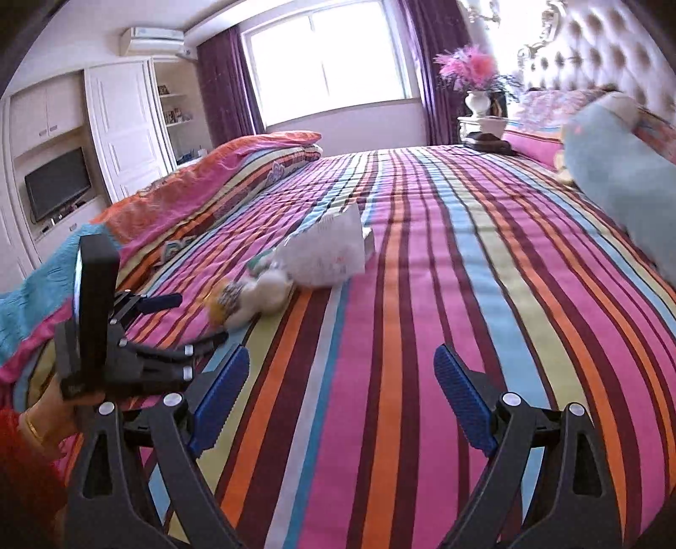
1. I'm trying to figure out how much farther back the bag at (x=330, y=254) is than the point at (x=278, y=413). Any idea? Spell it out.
eleven centimetres
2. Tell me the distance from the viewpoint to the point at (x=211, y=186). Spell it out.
sixty-five centimetres
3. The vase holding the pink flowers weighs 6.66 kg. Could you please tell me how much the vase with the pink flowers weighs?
6.66 kg
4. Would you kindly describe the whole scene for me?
This is a bedroom with a large bed covered in a colorful striped sheet, with a soft toy and a whitish bag-like item lying on it. A bright window with purple curtains is at the back, and white cabinets with a television stand on the left. Black gripper jaws with blue pads reach in from the bottom, and another black gripper is held by a hand at the left.
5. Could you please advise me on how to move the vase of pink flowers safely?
Hold the vase firmly around its body and keep it upright so the flowers don't tip out.
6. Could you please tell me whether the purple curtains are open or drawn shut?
They are open.
